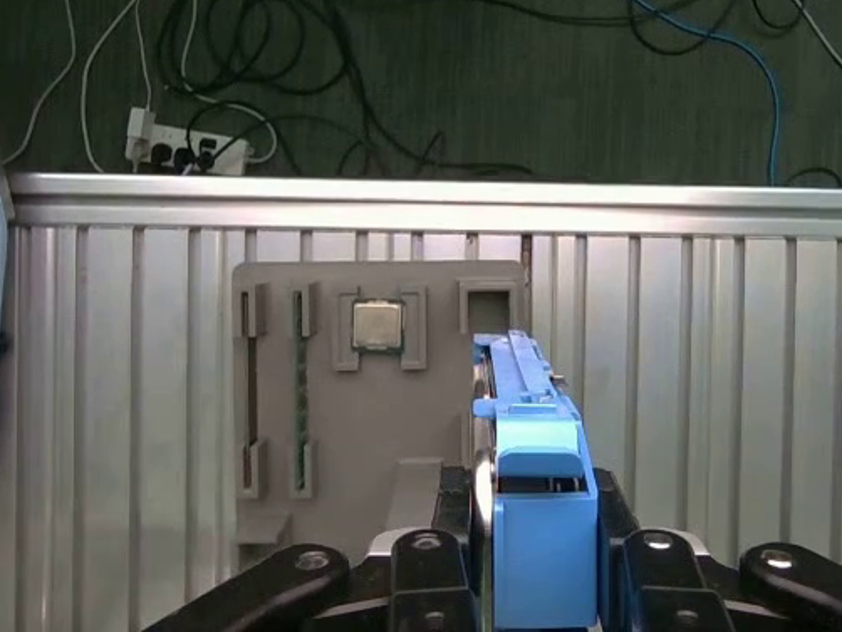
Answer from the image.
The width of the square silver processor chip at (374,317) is 4 cm.
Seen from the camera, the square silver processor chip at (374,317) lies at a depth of 46 cm.
